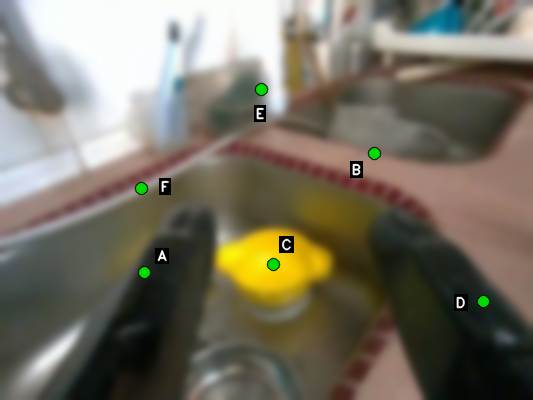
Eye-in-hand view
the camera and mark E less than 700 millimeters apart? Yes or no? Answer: Yes.
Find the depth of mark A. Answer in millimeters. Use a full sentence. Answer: The camera sees mark A at a depth of 66 millimeters.
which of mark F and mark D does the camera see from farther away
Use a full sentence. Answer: Of mark F and mark D, the one farther from the camera is mark F.
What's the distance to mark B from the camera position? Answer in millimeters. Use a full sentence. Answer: Mark B is at a depth of 418 millimeters.
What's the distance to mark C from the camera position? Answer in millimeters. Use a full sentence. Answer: In camera coordinates, mark C has a depth of 425 millimeters.
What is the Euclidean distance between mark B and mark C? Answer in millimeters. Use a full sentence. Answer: Measured point to point, mark B and mark C are 188 millimeters apart.
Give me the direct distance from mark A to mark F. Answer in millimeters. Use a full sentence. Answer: Going straight from mark A to mark F covers 352 millimeters.
